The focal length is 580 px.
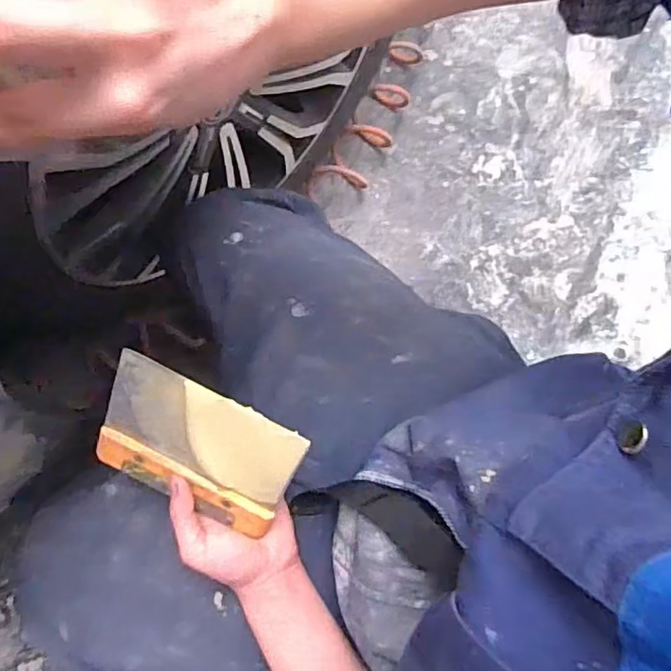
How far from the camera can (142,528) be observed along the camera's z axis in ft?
1.747

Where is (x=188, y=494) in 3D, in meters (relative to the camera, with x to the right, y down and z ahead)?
(-0.115, 0.123, 0.444)

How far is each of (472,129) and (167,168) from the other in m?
0.616

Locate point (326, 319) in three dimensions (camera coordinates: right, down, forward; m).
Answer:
(-0.010, -0.016, 0.553)

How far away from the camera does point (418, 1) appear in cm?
25.1

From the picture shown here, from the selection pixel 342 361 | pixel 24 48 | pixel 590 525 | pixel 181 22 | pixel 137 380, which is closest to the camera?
pixel 24 48

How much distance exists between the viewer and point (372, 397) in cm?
53.7

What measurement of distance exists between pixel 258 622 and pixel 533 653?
29.4cm

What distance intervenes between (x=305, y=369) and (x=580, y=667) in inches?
13.87

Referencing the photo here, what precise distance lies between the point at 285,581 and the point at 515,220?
724mm

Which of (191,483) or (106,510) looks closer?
(191,483)

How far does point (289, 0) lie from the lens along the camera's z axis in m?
0.227

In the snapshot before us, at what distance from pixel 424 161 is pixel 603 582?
0.871m

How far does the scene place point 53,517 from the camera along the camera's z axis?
60.4 centimetres

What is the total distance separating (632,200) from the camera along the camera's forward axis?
3.344ft

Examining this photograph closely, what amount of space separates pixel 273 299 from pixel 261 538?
0.218 meters

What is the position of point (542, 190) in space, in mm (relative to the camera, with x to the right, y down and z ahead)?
(340, -245, 1004)

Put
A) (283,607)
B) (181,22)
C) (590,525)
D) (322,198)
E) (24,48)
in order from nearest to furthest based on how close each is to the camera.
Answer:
(24,48), (181,22), (590,525), (283,607), (322,198)

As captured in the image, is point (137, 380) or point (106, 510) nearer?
point (137, 380)

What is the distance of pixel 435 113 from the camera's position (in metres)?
1.022

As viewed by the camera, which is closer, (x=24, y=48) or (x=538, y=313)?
(x=24, y=48)

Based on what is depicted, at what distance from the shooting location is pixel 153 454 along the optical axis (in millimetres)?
445

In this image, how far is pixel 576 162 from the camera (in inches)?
40.35
